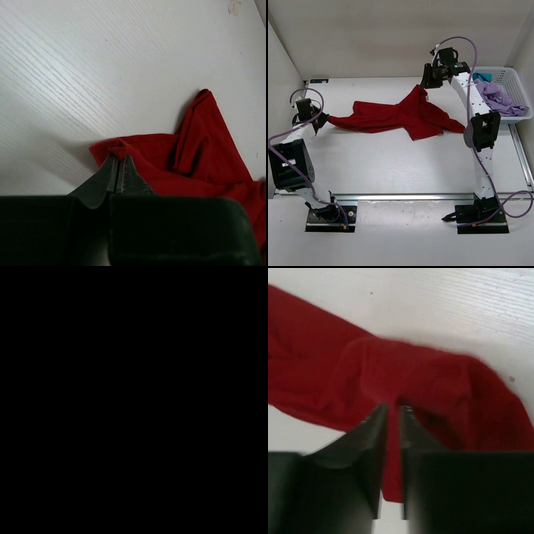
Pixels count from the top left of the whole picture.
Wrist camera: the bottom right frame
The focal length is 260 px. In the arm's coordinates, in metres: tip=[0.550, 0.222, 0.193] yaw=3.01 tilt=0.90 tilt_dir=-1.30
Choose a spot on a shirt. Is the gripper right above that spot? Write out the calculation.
Shirt: pixel (410, 385)
Going straight down, the gripper lands at: (459, 386)
Error right in the image ≈ -0.054 m
Error up in the image ≈ 0.000 m
Image right, in the arm's axes = (cos(yaw), sin(yaw)) = (cos(3.01), sin(3.01)) = (-0.991, 0.131)
Image up, in the arm's axes = (-sin(yaw), cos(yaw)) = (-0.131, -0.991)
Move = error right * image right + error up * image up = -0.054 * (-0.991, 0.131) + 0.000 * (-0.131, -0.991) = (0.054, -0.007) m
New position = tip + move = (0.550, 0.222) + (0.054, -0.007) = (0.604, 0.215) m
Distance to move = sqrt(0.054^2 + (-0.007)^2) = 0.054 m
Lined up (within 0.02 m)? 0.054 >= 0.02, so no
